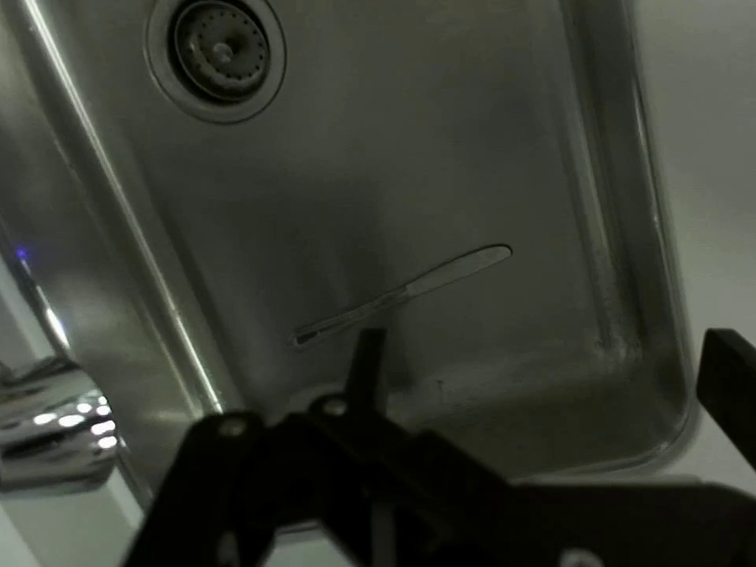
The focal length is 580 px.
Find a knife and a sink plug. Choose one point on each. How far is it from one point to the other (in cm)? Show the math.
Knife: pixel (429, 283), depth ≈ 52.4 cm
Sink plug: pixel (221, 52), depth ≈ 48.2 cm
Difference in the image plane ≈ 25.9 cm
Depth difference = 52.4 − 48.2 = 4.2 cm
Total distance = √(difference in the image plane² + depth difference²) = √(25.9² + 4.2²) = 26.2 cm
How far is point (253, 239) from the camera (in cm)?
52.5
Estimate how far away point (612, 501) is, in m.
0.09
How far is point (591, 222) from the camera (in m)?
0.47
